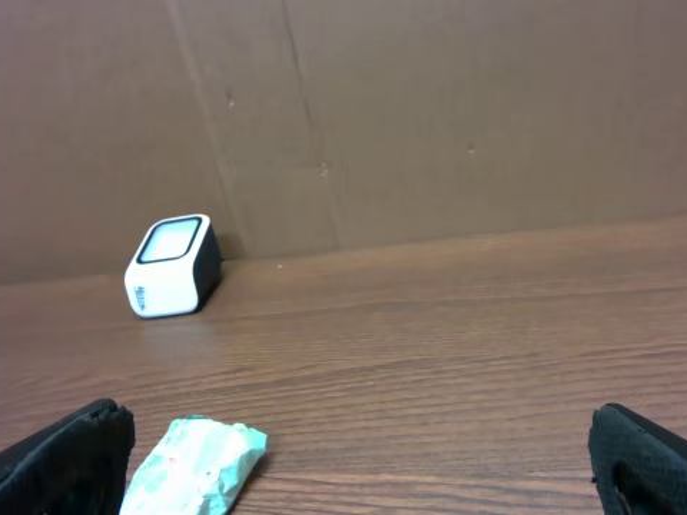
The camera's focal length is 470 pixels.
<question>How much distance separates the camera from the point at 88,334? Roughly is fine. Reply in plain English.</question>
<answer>In camera coordinates, the point at 88,334 has a depth of 588 mm.</answer>
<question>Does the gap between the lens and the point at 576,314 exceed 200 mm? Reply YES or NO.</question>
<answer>YES</answer>
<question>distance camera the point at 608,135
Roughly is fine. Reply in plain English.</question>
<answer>In camera coordinates, the point at 608,135 has a depth of 529 mm.</answer>
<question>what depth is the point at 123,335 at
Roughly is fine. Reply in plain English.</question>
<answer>By my estimate, the point at 123,335 is 564 mm from the camera.</answer>
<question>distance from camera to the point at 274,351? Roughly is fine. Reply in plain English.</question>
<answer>In camera coordinates, the point at 274,351 has a depth of 467 mm.</answer>
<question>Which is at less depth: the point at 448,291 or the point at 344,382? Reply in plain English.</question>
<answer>Of the point at 448,291 and the point at 344,382, the shallower in depth is the point at 344,382.</answer>
